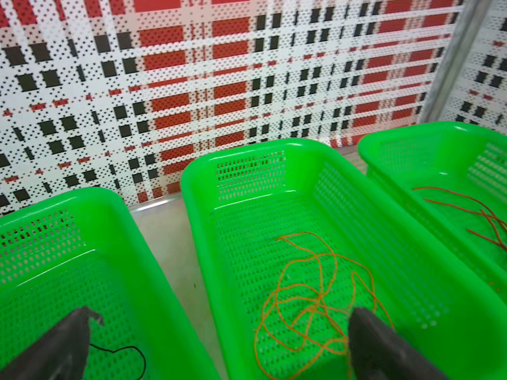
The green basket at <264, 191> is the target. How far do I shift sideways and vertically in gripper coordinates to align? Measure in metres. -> 0.091 meters right and 0.173 meters down
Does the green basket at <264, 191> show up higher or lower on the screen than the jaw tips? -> higher
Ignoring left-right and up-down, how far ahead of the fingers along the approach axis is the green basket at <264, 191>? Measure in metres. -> 0.375 meters
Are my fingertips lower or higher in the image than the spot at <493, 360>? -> higher
